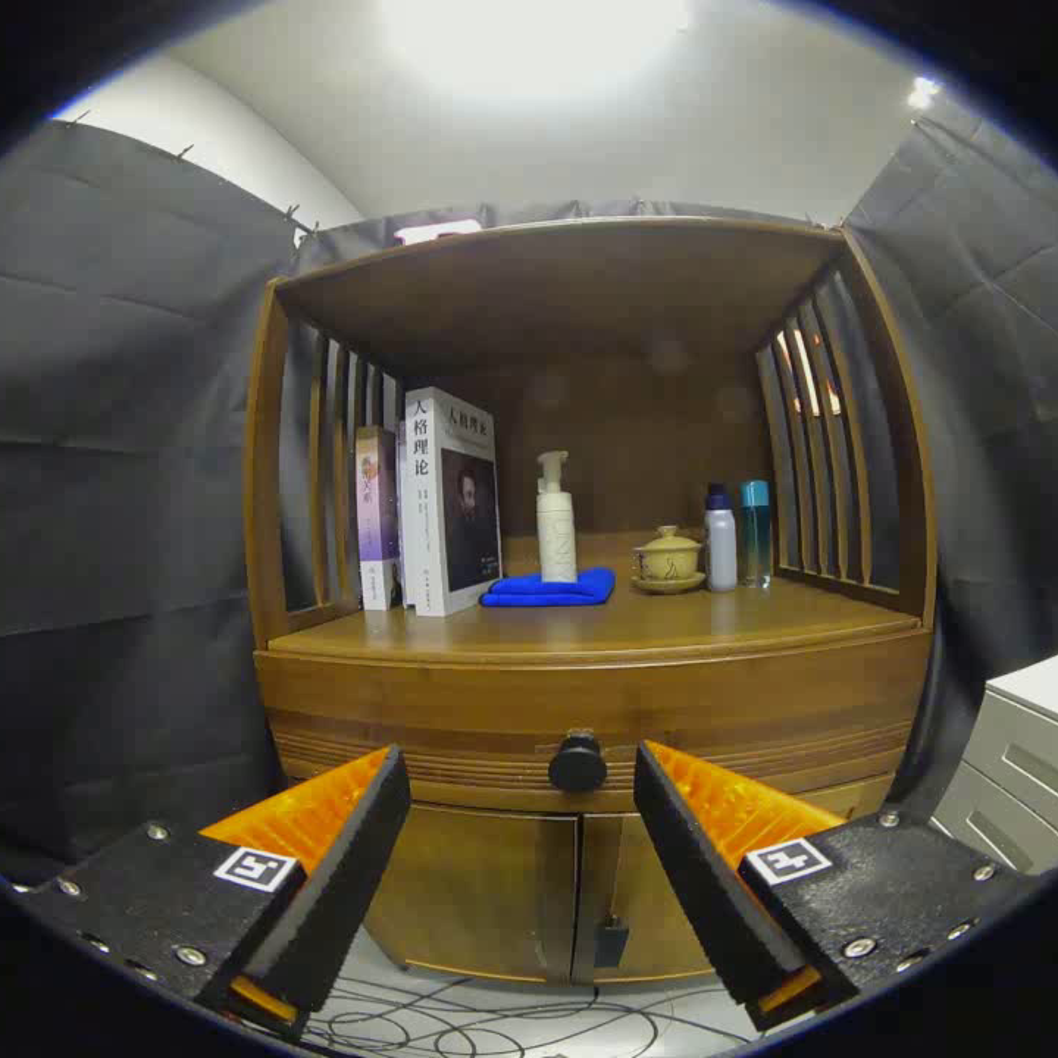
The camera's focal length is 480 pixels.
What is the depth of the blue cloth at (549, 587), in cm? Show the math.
Physical size ≈ 13.3 cm
Edges: (488, 590), (612, 585)
Apparent size = √((612 - 488)² + (590 - 585)²) = 124 px
Depth = focal length × physical size / apparent size = 480 × 13.3 / 124 = 51.5 cm
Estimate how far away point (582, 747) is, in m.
0.251
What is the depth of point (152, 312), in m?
0.689
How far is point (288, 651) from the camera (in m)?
0.334
